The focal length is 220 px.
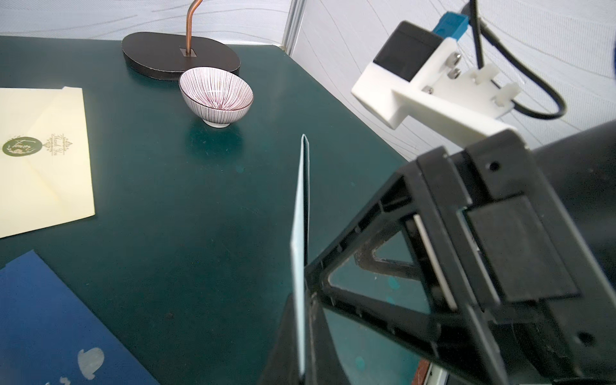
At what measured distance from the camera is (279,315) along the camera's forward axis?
235mm

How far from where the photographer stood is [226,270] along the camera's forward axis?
0.243m

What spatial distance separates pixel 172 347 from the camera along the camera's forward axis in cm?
19.1

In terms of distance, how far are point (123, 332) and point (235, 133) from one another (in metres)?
0.286

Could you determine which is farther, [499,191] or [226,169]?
[226,169]

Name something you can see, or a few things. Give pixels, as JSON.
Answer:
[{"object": "envelope", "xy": [300, 233]}]

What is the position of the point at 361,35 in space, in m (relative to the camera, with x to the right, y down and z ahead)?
(0.144, -0.355, 0.541)

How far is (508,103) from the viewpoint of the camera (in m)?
0.107

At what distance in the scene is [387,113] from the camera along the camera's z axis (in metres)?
0.125

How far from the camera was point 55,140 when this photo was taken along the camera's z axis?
0.265 metres

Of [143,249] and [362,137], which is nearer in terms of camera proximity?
[143,249]

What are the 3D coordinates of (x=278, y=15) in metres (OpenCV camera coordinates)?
(-0.075, -0.467, 0.628)

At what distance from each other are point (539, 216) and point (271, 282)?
0.239 meters

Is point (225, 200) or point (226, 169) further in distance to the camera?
point (226, 169)

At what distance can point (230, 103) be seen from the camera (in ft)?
1.277

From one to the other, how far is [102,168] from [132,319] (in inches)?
7.03

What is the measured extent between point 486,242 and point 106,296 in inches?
11.09

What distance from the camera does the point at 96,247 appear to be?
216mm
